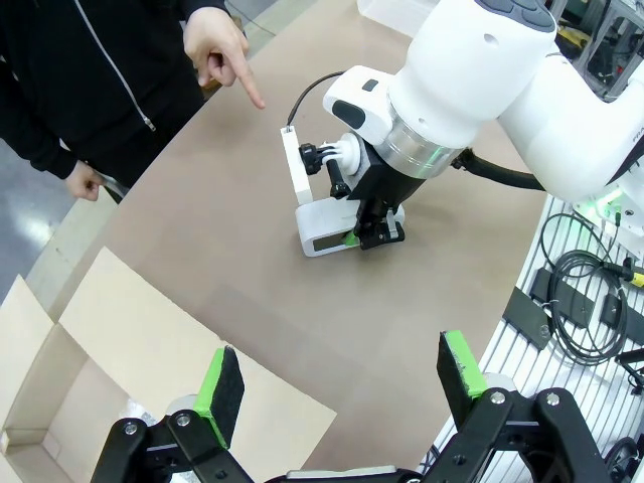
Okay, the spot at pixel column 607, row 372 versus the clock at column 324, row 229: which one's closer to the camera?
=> the clock at column 324, row 229
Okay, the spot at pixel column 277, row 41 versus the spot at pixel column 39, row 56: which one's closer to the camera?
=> the spot at pixel column 39, row 56
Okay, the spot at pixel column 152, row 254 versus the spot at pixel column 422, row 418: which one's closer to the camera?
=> the spot at pixel column 422, row 418
